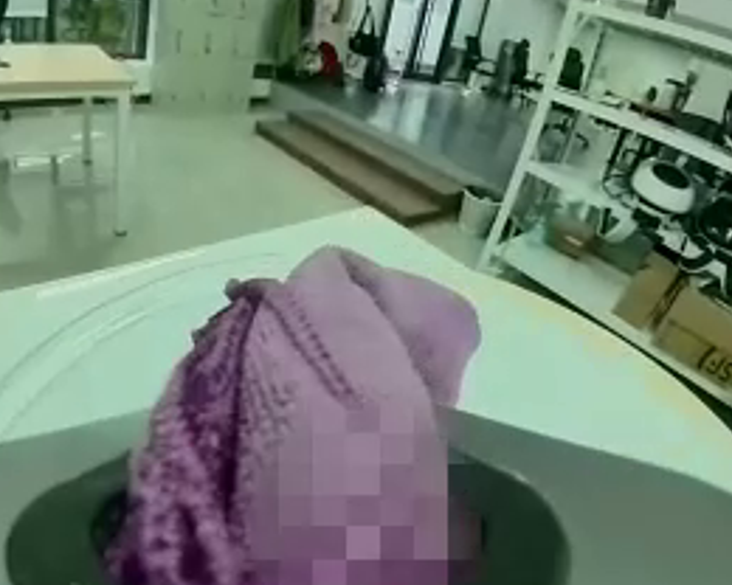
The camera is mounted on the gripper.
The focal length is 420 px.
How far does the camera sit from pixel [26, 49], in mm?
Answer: 1437 mm
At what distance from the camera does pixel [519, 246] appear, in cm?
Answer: 231.0 cm
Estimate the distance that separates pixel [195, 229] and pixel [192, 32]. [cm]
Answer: 218.9 cm
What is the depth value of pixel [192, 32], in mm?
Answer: 2955 mm
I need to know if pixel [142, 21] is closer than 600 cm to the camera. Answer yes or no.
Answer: Yes
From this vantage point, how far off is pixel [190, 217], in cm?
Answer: 209.9 cm
